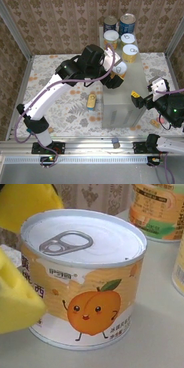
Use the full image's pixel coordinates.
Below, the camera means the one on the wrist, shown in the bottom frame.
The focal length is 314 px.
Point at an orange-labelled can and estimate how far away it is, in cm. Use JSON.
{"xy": [84, 277], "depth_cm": 16.3}
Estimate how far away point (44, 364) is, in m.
0.184
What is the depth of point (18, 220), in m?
0.224
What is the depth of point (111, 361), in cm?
19.5
